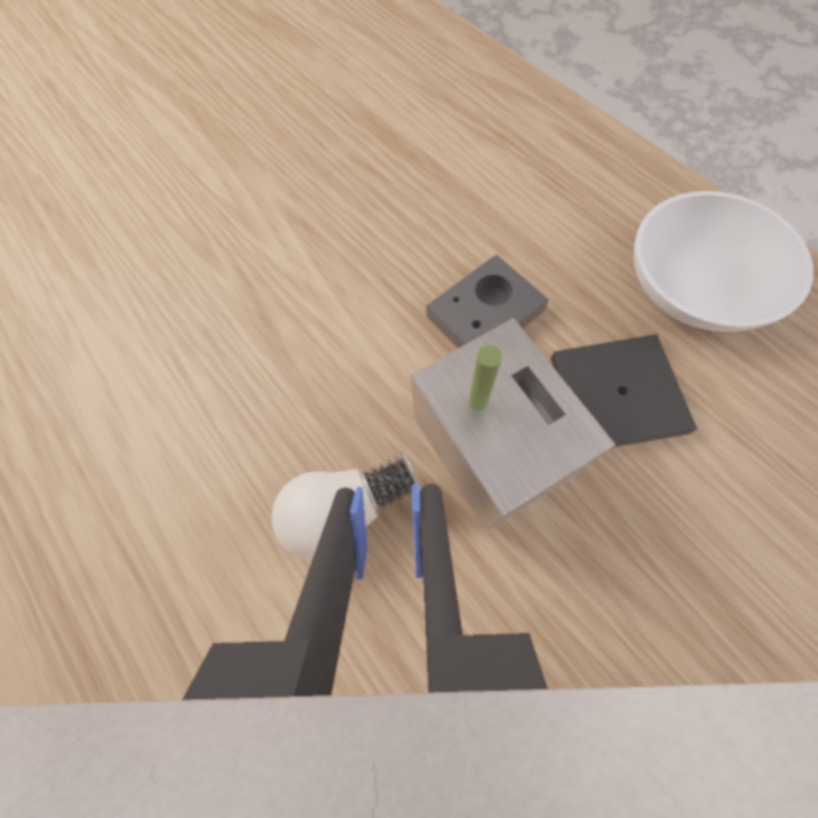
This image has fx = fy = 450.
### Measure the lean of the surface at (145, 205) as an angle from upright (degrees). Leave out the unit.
90

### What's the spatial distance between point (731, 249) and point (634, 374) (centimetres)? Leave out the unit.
12.1

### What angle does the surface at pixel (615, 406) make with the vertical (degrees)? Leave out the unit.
90

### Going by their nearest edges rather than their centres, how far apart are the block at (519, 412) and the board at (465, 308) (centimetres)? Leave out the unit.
1.1

